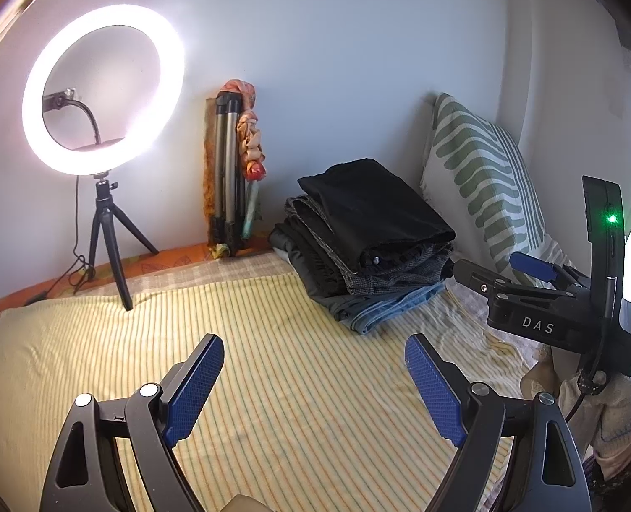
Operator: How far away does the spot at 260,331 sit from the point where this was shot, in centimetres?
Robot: 31.2
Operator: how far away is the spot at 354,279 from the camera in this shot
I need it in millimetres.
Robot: 292
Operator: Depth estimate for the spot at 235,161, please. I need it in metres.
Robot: 0.374
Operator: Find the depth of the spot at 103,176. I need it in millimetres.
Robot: 264
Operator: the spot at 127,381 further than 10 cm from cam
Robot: Yes.
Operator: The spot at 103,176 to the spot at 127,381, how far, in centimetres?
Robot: 27.9
